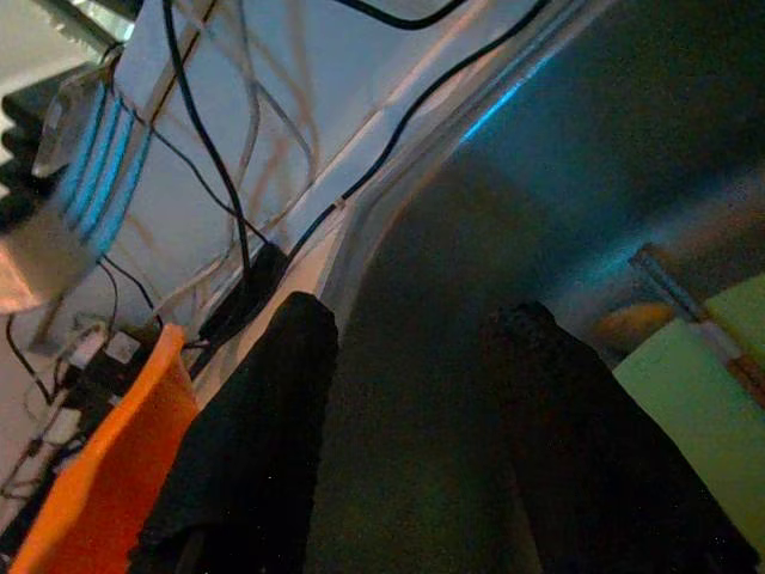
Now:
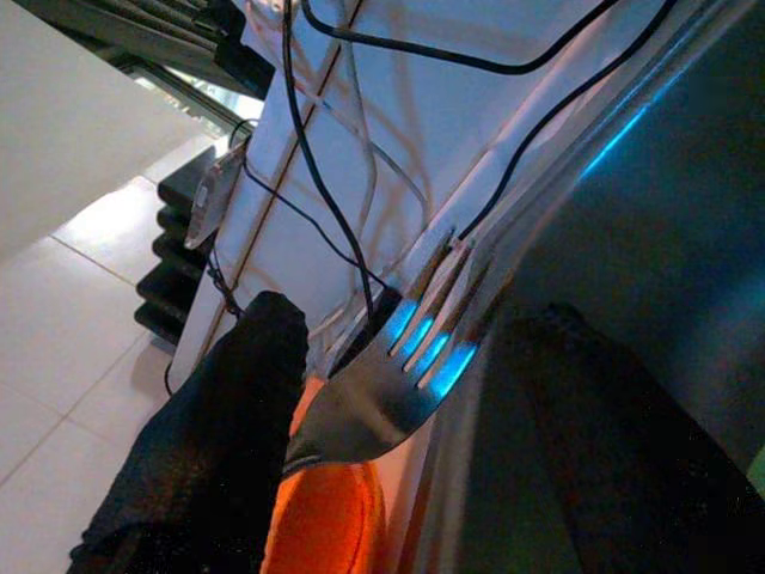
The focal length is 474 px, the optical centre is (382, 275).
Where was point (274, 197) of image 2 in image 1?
[147, 131]
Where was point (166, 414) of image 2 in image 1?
on the gripper
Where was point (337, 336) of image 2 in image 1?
[213, 292]
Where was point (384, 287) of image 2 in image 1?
[264, 243]
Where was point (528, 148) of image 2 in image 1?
[417, 112]
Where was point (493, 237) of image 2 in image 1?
[373, 197]
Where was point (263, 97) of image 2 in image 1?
[138, 13]
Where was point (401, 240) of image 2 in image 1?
[285, 194]
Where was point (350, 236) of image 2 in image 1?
[229, 184]
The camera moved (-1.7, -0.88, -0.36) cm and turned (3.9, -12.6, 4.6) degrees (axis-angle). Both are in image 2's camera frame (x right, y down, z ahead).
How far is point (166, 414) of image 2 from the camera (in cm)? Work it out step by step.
Match in image 1: it moves with the camera, so can't triangulate
Depth by eye ~ 6.7 cm
